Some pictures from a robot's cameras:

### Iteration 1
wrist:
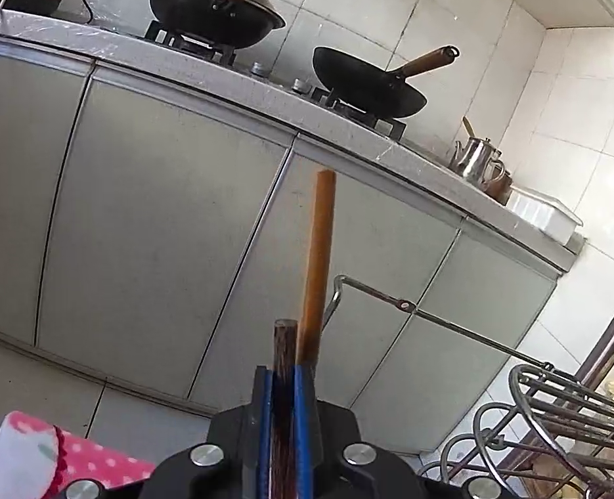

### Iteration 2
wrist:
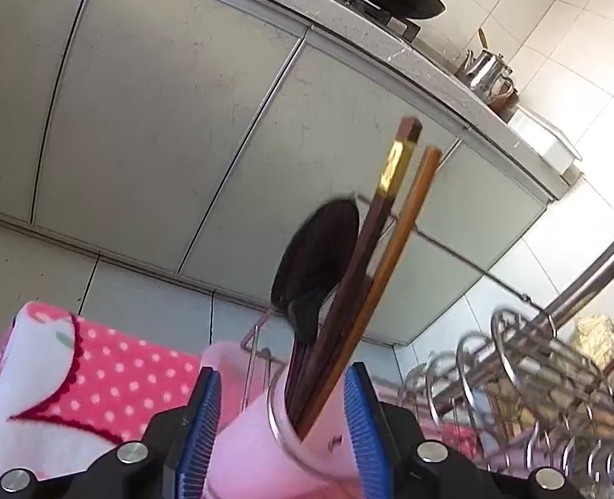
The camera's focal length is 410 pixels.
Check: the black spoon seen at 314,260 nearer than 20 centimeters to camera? Yes
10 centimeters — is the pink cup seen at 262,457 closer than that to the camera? No
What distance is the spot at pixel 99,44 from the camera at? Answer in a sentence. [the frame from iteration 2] The depth is 58.4 centimeters.
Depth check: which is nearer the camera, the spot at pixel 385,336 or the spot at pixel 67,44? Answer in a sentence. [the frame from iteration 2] The spot at pixel 67,44 sits closer.
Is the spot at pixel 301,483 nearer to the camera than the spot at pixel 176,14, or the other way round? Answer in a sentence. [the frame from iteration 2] The nearer one is the spot at pixel 301,483.
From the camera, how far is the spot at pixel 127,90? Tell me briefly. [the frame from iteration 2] Close to 65.2 centimeters.
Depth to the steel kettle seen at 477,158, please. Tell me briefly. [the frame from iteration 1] Approximately 103.5 centimeters.
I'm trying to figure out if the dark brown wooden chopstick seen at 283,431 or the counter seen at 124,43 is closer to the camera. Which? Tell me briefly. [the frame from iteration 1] The dark brown wooden chopstick, it seems.
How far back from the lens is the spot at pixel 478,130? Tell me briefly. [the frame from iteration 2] Roughly 79.5 centimeters.
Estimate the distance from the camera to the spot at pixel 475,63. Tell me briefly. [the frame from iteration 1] Around 122.3 centimeters.
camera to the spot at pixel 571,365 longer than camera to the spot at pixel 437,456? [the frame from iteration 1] No
